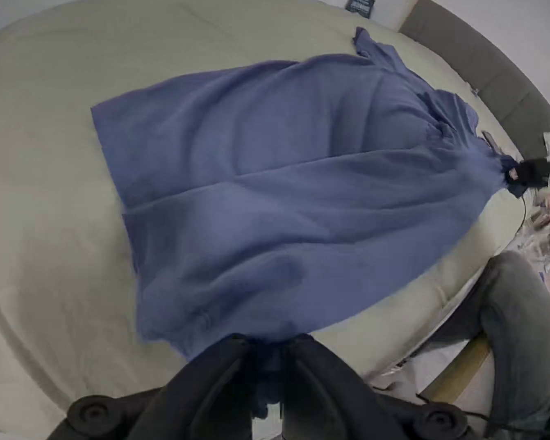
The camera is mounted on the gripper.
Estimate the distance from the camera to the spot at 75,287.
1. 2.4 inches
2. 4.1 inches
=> 2. 4.1 inches
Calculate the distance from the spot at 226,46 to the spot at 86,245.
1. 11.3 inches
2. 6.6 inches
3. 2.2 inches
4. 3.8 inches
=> 1. 11.3 inches
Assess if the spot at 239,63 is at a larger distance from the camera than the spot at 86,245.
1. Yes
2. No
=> 1. Yes
